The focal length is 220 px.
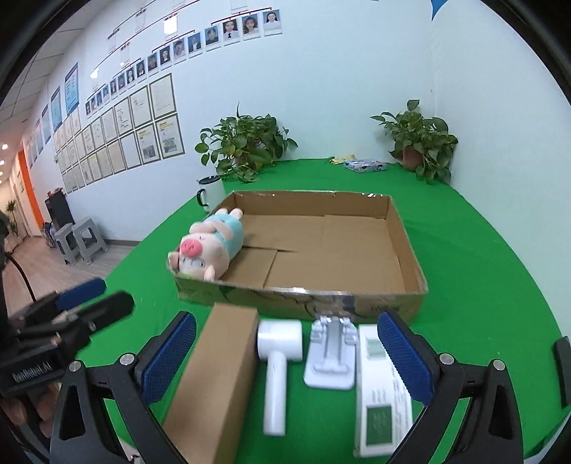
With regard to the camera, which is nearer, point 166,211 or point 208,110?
point 208,110

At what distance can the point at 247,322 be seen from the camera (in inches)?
10.42

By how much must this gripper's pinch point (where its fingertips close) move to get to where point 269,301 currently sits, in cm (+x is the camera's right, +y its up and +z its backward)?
(-2.5, -4.1, -18.4)

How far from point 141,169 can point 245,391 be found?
193.3 cm

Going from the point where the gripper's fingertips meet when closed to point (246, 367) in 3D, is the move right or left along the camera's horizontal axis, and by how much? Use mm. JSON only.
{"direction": "left", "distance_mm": 48}

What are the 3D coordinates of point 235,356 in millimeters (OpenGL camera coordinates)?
(-57, -122, -224)

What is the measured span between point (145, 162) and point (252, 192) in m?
1.479

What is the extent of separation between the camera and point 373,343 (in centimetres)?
24.9

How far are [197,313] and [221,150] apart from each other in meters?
0.885

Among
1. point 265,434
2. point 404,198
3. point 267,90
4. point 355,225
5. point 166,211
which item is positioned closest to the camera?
point 265,434

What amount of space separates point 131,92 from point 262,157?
54.92 inches

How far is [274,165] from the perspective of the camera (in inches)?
45.03

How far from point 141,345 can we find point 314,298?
1.020 ft

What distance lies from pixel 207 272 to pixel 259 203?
313mm

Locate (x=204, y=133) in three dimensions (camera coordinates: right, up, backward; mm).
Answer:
(-462, 648, -1067)

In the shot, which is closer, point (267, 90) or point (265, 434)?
point (265, 434)

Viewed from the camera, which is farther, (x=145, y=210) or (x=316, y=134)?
(x=145, y=210)

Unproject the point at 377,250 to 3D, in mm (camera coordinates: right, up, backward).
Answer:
(198, -4, -447)

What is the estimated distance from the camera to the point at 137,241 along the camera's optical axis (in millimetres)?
2031

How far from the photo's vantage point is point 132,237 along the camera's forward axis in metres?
2.026

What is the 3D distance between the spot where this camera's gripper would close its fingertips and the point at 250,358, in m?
0.158

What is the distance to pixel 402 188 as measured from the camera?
2.517 ft

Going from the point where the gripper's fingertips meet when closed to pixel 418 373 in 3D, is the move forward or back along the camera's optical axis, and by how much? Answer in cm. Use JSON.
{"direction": "back", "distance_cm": 6.8}

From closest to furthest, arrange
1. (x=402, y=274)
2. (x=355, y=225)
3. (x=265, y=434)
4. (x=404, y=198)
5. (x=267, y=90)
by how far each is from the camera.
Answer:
(x=265, y=434) → (x=402, y=274) → (x=355, y=225) → (x=404, y=198) → (x=267, y=90)

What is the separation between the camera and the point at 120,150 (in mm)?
1419

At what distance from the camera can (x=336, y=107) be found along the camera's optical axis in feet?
3.316

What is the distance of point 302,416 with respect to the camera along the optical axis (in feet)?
0.689
